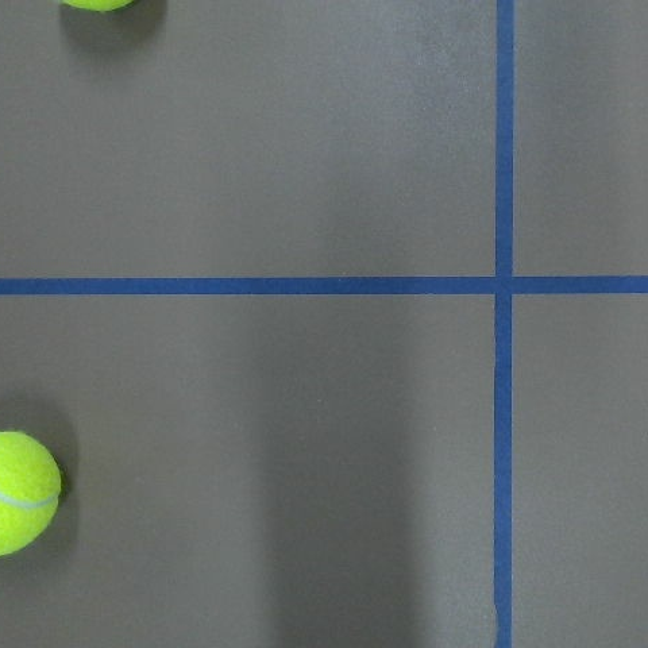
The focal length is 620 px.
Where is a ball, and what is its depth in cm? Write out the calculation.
Pixel: (19, 471)
Edges: (22, 432), (22, 547)
Apparent span = 547 - 432 = 115 px
Real span ~ 6.2 cm
Depth = focal length * real span / apparent span = 620 * 6.2 / 115 = 33.4 cm
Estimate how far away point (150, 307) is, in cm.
37.7
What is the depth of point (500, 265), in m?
0.362
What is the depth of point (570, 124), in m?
0.361
